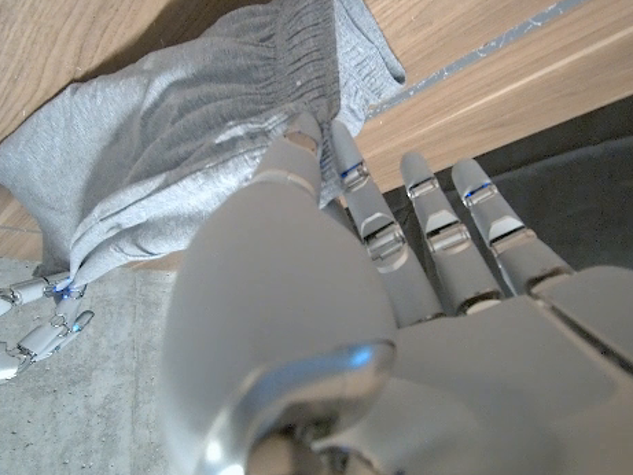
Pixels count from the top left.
If I'm looking through this camera, how far away is the surface at (19,250)?
1) 52.5 centimeters
2) 105.9 centimeters
3) 74.5 centimeters
4) 150.4 centimeters
3)

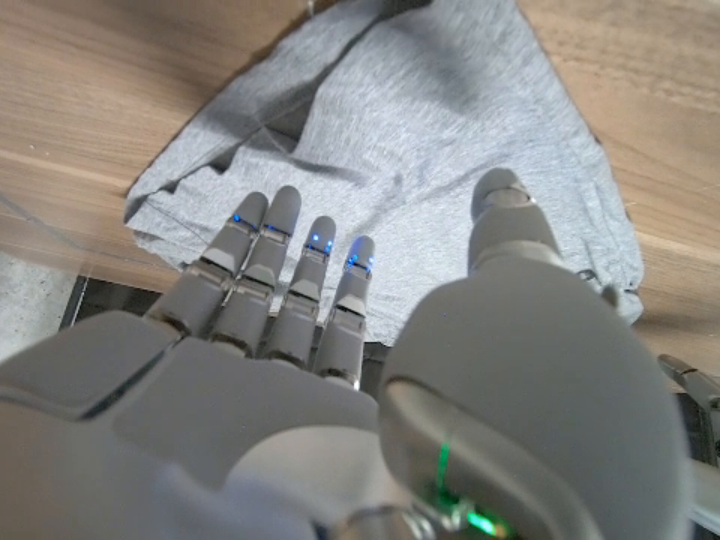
If I'm looking through this camera, how far away is the surface at (605,212)?
1) 22.7 centimeters
2) 44.5 centimeters
3) 31.8 centimeters
1)

